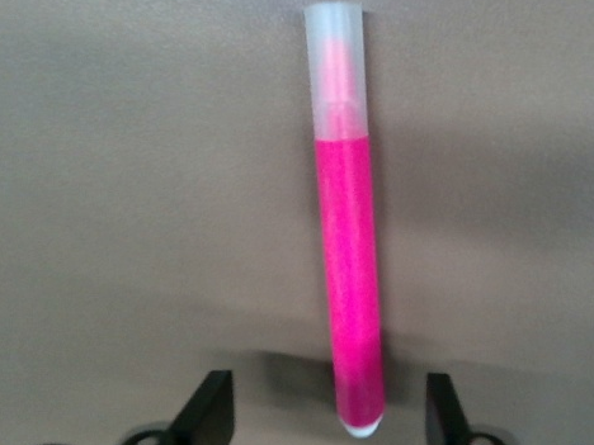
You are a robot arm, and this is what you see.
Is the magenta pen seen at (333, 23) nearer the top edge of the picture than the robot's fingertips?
yes

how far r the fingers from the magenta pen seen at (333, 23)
approx. 11.6 cm

